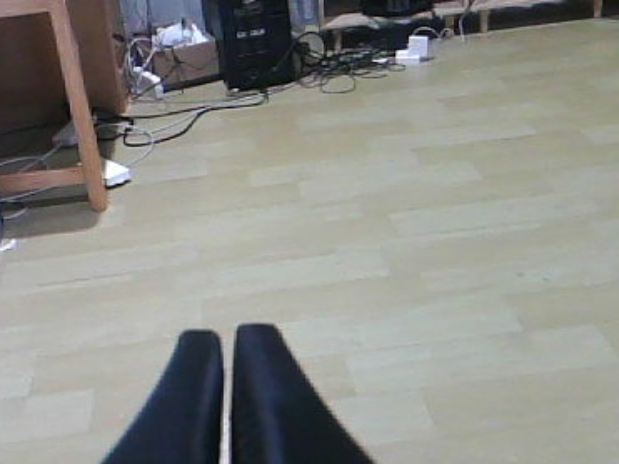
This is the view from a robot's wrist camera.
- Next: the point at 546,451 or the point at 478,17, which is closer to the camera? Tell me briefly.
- Going with the point at 546,451.
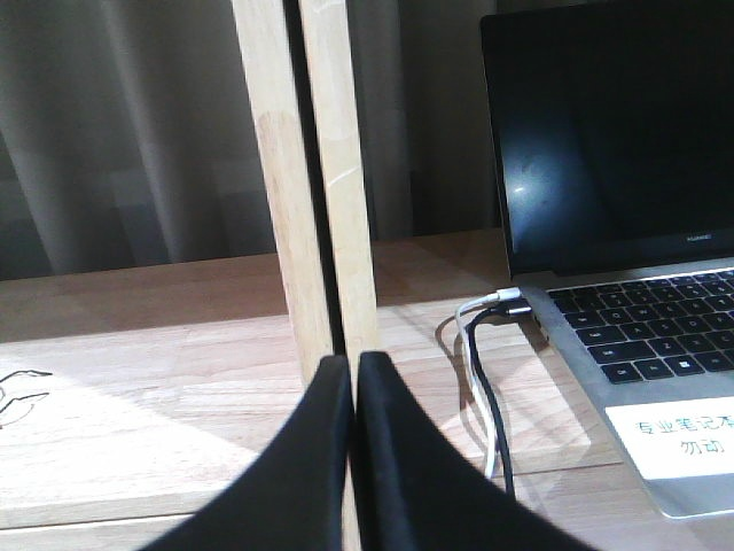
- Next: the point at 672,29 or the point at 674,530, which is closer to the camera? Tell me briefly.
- Going with the point at 674,530.
